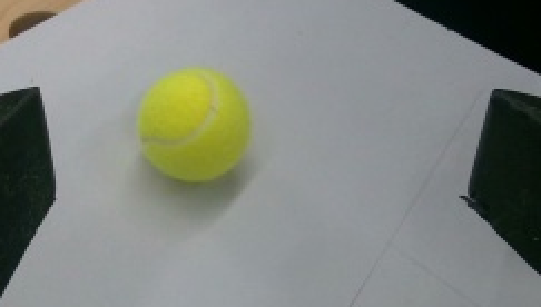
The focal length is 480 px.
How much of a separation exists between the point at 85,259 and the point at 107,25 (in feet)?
0.67

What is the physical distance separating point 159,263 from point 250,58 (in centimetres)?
19.2

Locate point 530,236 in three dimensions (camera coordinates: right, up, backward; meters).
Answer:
(0.044, -0.014, -0.086)

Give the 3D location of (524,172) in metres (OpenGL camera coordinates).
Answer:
(0.043, -0.003, -0.087)

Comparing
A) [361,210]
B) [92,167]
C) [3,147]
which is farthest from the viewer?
[361,210]

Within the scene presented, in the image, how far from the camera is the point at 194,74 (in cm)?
26.7

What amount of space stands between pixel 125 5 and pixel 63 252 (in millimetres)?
229

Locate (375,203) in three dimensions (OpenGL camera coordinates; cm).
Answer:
(6.7, -3.3, -32.1)

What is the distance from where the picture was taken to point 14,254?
0.08 metres

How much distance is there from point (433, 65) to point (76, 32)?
29.6 centimetres

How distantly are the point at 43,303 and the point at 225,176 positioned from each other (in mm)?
129

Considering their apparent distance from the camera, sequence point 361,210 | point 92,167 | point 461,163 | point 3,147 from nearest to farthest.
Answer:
point 3,147, point 92,167, point 361,210, point 461,163

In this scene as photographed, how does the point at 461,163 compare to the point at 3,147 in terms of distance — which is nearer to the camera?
the point at 3,147

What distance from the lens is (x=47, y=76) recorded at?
0.33 meters

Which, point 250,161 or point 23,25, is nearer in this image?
point 250,161

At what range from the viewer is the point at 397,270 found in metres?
0.29

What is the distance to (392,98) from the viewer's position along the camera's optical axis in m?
0.39

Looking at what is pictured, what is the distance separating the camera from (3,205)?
0.07 m

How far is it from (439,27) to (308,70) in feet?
0.49

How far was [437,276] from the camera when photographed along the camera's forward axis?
0.30m

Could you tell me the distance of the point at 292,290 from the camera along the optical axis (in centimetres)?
26.9

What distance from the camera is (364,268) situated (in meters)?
0.29
